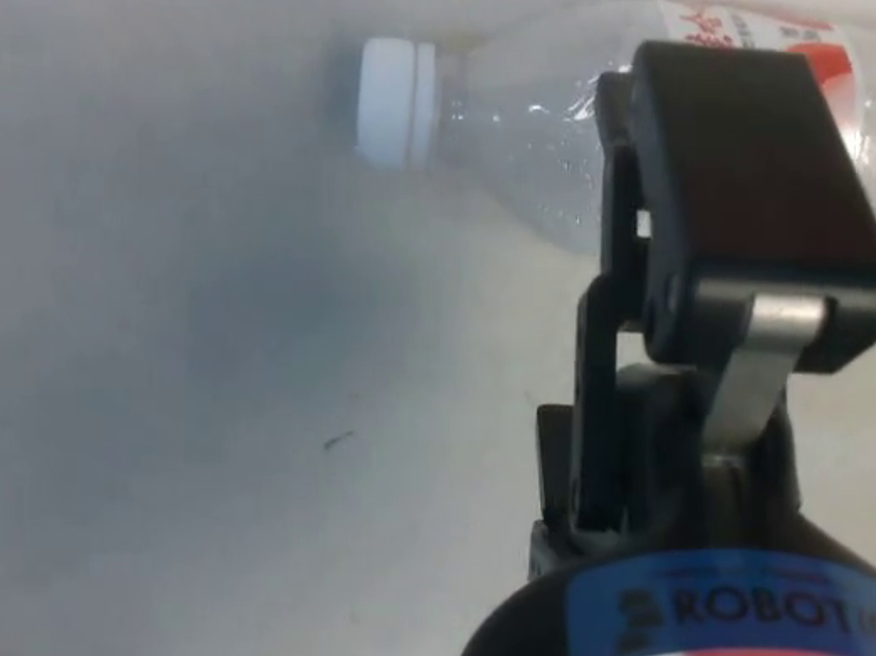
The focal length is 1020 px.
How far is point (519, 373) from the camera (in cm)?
38.2
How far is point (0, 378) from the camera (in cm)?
37.1
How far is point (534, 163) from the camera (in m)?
0.26
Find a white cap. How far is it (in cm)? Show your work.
Position in the image: (396, 106)
Edges: (397, 39), (397, 168)
Span in the image = 168 - 39 = 129 px
Actual span ~ 3.1 cm
Distance from the camera = focal length * actual span / span in the image = 1020 * 3.1 / 129 = 24.5 cm
